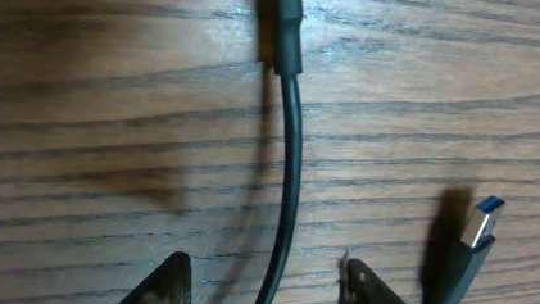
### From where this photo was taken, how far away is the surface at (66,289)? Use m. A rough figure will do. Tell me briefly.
That's 0.11 meters.

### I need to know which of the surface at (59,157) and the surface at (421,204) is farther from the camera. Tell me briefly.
I think the surface at (421,204).

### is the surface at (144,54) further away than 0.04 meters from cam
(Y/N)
Y

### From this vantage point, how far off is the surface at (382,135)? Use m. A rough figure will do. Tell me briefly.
Its depth is about 0.12 meters.

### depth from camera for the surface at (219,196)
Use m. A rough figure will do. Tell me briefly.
Estimated at 0.11 meters.

